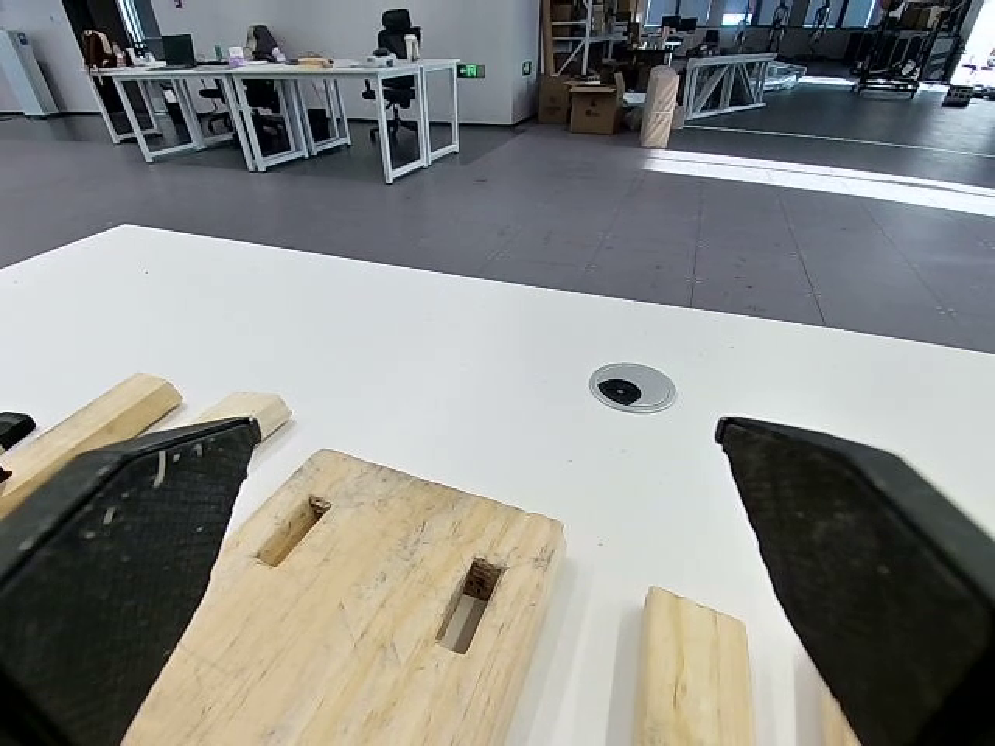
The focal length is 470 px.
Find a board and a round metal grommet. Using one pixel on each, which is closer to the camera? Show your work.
Board: at (692, 695), depth ≈ 16.0 cm
Round metal grommet: at (630, 387), depth ≈ 32.9 cm
Compare the depths: 16.0 < 32.9
Answer: board
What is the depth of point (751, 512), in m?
0.085
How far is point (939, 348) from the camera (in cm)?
35.4
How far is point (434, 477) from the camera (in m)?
0.268
